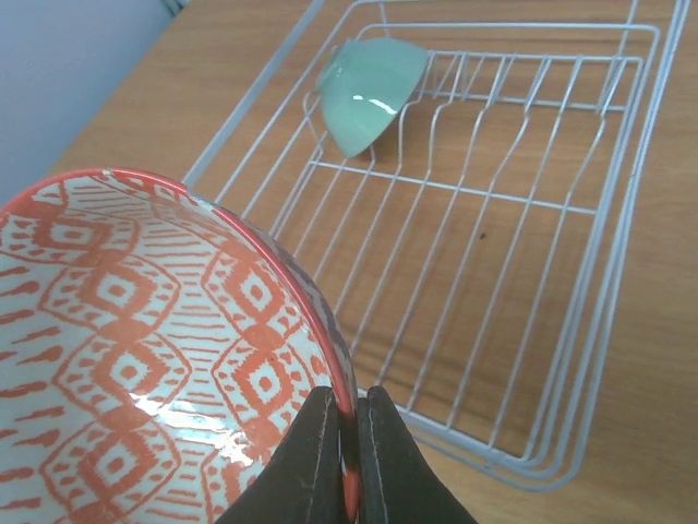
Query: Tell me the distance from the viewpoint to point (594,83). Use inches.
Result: Looks like 16.0 inches.
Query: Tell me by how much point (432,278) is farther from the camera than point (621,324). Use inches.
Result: The gap is 2.5 inches.
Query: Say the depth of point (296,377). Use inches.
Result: 5.2 inches, roughly.
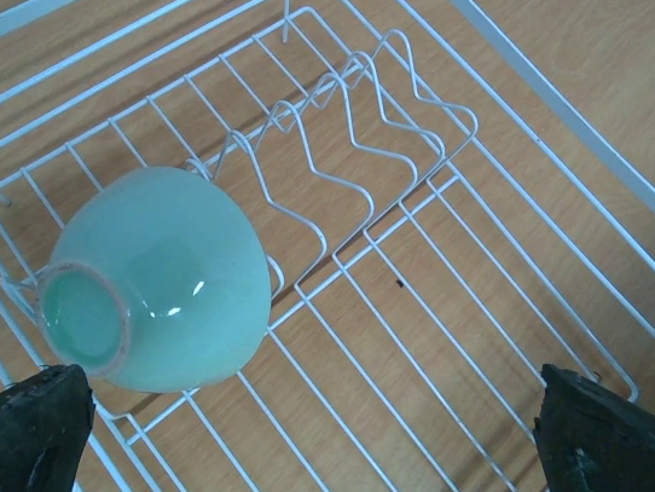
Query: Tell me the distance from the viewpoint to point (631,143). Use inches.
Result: Looks like 15.5 inches.
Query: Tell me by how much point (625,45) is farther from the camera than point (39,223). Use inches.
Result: The gap is 4.9 inches.
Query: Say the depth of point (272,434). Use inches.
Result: 11.4 inches, roughly.
